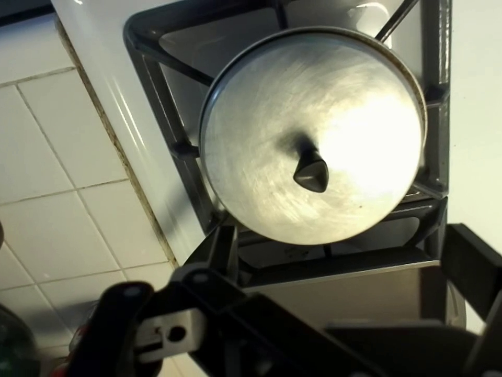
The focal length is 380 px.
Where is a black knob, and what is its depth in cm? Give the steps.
Position in the image: (310, 176)
Edge pixels: (298, 164), (327, 175)
Apparent span = sqrt((327 - 298)^2 + (175 - 164)^2) = 31 px
True span ≈ 2.0 cm
Distance = focal length * true span / apparent span = 380 * 2.0 / 31 = 24.5 cm
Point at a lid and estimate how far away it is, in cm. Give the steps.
Position in the image: (312, 127)
Edge pixels: (201, 136), (423, 136)
Apparent span = 423 - 201 = 222 px
True span ≈ 14.8 cm
Distance = focal length * true span / apparent span = 380 * 14.8 / 222 = 25.3 cm
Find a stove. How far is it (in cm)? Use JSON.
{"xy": [186, 35], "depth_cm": 32.0}
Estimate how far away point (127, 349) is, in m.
0.087
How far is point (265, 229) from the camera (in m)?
0.288
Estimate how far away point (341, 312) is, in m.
0.457
